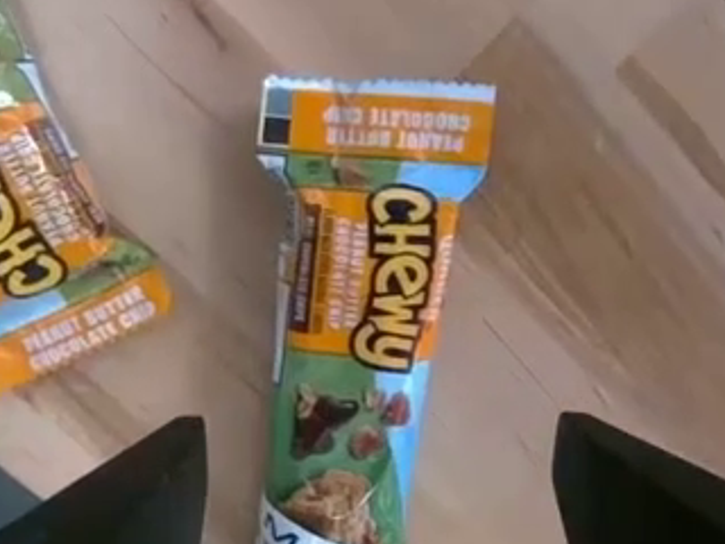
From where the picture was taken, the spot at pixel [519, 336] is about 16cm away.
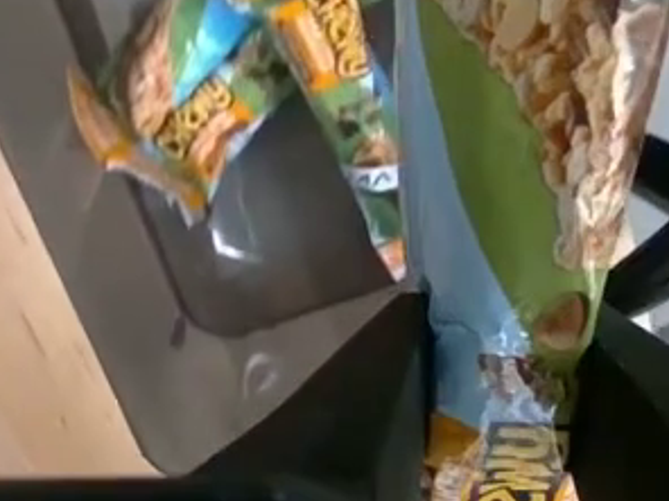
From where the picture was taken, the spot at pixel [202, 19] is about 23cm away.
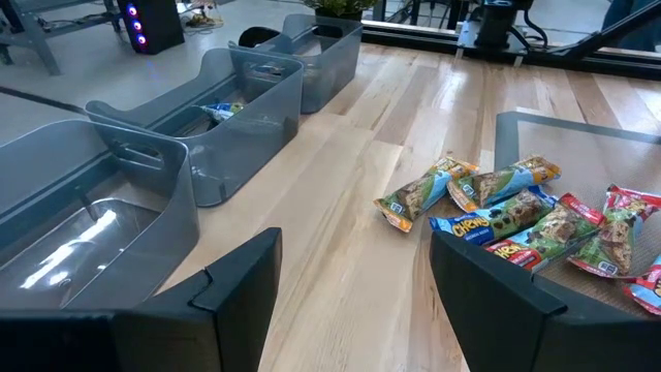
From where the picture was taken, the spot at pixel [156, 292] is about 25cm away.
